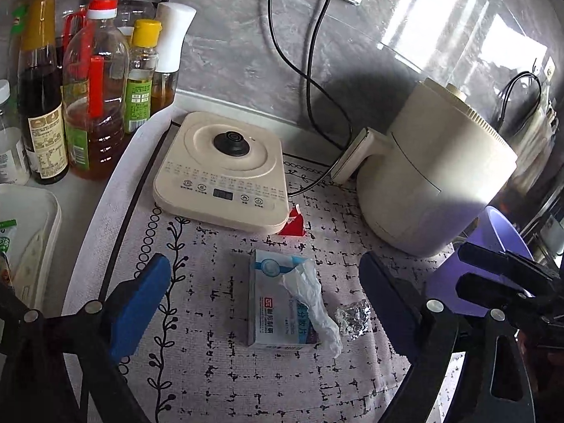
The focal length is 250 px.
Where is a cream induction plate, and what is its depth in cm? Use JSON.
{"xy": [225, 177], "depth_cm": 32.7}
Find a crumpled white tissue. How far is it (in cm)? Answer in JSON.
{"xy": [311, 302], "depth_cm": 19.8}
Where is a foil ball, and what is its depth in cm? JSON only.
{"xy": [352, 317], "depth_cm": 22.7}
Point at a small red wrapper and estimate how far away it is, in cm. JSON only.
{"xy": [293, 225], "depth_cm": 31.3}
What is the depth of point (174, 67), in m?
0.330
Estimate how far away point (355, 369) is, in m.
0.211
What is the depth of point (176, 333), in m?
0.192
